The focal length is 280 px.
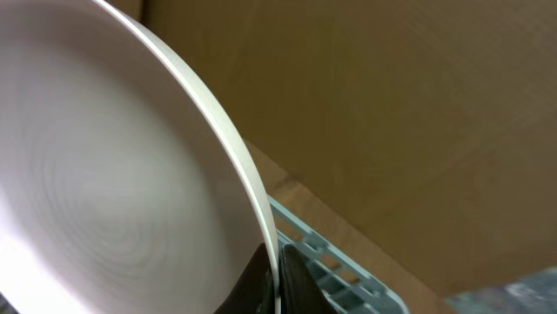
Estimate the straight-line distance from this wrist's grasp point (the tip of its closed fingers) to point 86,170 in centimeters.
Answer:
10.0

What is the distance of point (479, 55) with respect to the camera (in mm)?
333

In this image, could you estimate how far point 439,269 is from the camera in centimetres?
51.1

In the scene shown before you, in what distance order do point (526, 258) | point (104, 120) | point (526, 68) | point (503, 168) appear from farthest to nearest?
point (526, 258) → point (503, 168) → point (526, 68) → point (104, 120)

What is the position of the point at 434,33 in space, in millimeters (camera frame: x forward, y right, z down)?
(343, 194, -150)

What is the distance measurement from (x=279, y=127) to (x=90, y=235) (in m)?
0.399

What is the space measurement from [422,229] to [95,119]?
0.514 metres

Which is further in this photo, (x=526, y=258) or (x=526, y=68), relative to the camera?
(x=526, y=258)

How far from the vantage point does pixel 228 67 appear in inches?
19.95

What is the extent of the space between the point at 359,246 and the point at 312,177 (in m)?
0.157

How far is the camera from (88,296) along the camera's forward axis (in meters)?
0.156

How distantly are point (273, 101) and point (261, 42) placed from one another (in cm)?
10.0

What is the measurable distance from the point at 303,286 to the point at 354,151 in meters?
0.428

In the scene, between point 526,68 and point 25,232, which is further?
point 526,68

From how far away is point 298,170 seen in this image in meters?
0.549

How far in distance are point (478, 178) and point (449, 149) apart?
0.193 ft

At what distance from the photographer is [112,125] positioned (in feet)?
0.391

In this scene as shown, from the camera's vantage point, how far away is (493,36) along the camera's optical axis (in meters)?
0.319

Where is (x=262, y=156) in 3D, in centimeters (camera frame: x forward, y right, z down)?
(56.5, -2.7, 0.1)

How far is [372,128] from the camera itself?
17.24 inches

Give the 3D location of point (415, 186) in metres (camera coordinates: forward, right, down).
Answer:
(0.452, 0.224, 0.049)

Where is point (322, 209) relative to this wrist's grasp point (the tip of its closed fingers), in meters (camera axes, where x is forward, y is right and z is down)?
(0.452, 0.090, 0.069)

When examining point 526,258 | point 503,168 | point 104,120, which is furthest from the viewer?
point 526,258

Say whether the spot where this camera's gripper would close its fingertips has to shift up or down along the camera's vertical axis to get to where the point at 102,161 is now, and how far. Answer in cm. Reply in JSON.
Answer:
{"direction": "up", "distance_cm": 3.2}

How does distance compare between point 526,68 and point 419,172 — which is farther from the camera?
point 419,172

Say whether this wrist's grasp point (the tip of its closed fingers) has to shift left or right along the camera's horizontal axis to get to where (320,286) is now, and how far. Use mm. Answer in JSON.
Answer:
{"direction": "right", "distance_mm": 64}

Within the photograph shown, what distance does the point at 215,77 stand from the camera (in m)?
0.532
